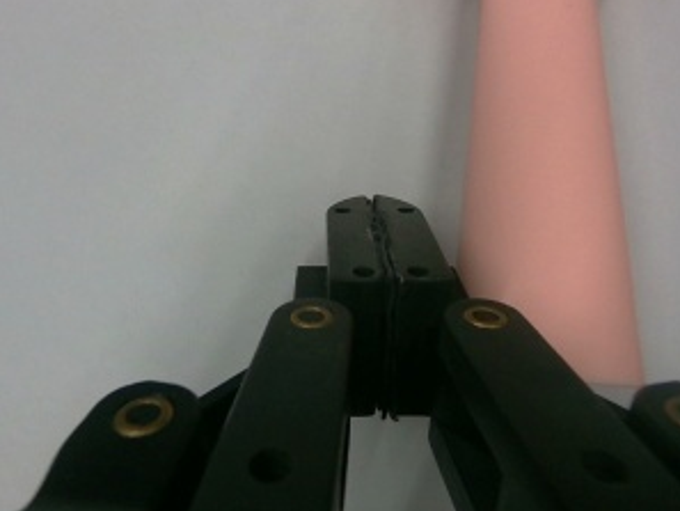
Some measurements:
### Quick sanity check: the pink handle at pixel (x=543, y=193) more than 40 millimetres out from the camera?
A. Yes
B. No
A

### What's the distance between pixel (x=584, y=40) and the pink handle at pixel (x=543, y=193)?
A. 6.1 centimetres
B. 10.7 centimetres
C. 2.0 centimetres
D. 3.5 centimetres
D

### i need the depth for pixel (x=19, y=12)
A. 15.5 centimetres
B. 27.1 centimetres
A

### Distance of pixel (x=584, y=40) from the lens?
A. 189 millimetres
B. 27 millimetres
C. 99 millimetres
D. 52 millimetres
C

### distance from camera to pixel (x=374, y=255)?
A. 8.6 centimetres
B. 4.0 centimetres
A

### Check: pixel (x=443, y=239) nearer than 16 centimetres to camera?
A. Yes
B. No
A

